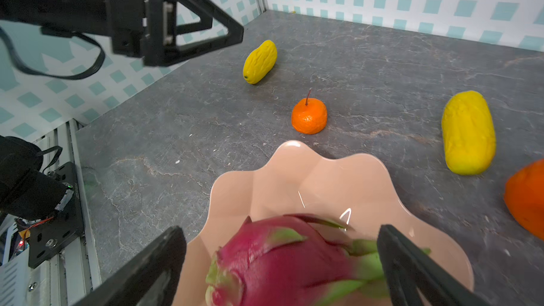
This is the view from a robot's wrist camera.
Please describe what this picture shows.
The picture shows a dark grey tabletop viewed from a gripper-mounted camera, with a dragon fruit in a wavy-edged bowl, several yellow and orange fruit-like items around it, and black robotic equipment at the left.

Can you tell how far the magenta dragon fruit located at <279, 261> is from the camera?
about 155 millimeters

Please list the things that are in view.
In view are a pink dragon fruit, a peach-coloured bowl, two yellow fruit-like items, two orange fruit-like items, a dark tabletop, black equipment and gripper fingers.

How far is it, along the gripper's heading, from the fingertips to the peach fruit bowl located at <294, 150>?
about 153 millimeters

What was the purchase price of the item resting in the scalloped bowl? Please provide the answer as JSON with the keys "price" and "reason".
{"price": null, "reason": "The price cannot be determined from the photo."}

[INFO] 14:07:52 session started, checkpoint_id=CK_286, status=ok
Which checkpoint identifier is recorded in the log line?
CK_286

